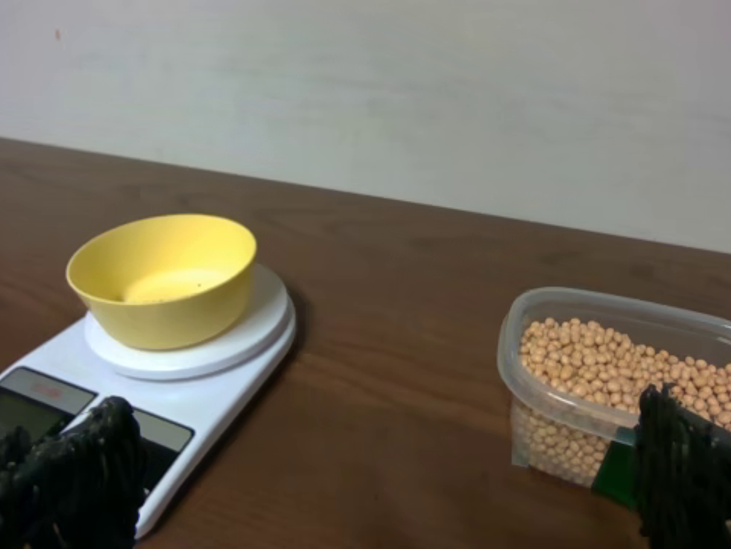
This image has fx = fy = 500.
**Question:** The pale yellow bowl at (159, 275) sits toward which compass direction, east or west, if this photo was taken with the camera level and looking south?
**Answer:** East.

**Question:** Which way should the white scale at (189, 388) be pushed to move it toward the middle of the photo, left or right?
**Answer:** Right.

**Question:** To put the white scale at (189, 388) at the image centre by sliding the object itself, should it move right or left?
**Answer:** Right.

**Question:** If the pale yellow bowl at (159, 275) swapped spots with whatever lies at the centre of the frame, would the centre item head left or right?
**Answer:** Left.

